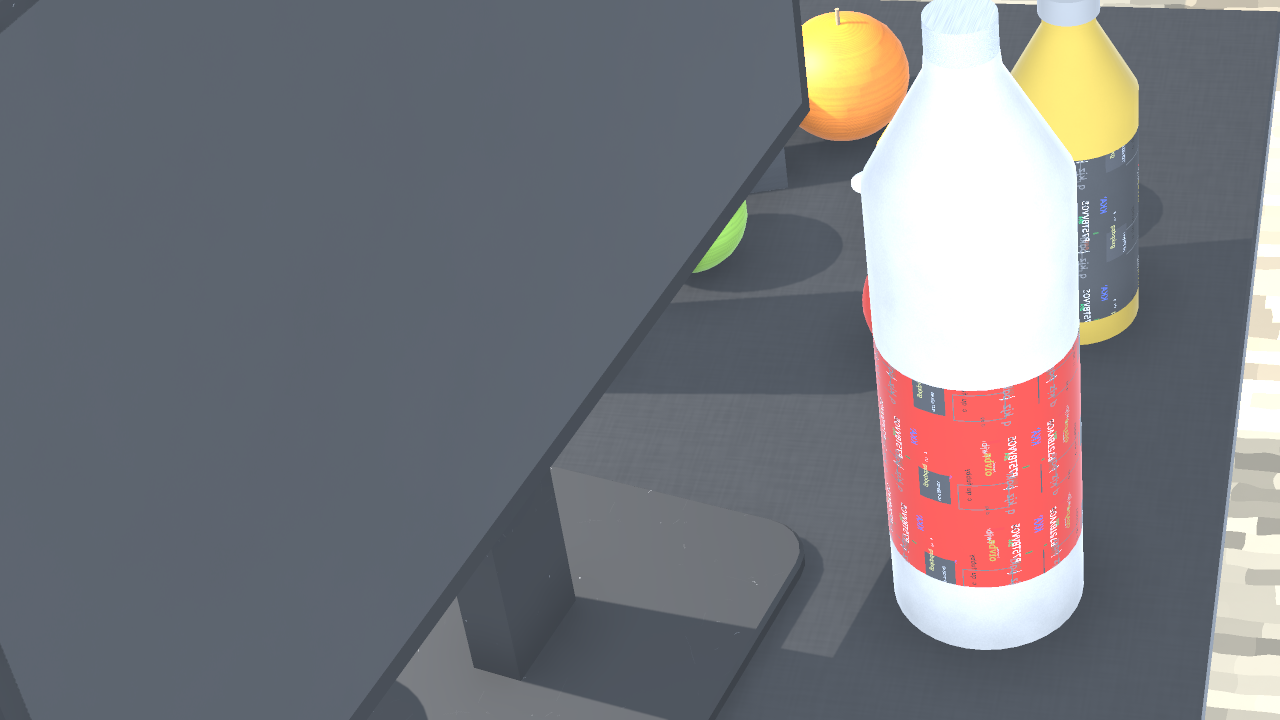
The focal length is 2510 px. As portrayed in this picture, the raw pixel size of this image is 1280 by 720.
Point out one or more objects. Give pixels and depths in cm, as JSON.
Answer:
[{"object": "bottle", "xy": [976, 344], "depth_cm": 102.6}]

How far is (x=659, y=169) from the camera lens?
1148mm

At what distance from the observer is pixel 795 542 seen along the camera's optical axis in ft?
3.921

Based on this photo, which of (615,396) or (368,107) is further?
(615,396)

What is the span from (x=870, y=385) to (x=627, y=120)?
25.2cm

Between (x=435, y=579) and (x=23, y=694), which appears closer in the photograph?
(x=23, y=694)

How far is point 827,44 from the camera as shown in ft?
4.663

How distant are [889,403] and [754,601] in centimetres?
14.0

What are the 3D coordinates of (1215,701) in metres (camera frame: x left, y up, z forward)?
(-0.467, -0.277, 2.033)

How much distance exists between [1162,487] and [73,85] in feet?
2.073

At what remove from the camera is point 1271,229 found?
2498mm

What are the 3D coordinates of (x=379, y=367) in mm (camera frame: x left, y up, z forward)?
(100, -3, 958)

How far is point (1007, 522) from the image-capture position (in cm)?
109.0

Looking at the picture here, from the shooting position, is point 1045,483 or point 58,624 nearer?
point 58,624

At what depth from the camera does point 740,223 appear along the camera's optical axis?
1.361 metres

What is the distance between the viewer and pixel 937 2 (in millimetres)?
986

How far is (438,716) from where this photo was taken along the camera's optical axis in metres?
1.137

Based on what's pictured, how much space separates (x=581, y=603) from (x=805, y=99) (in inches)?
11.60
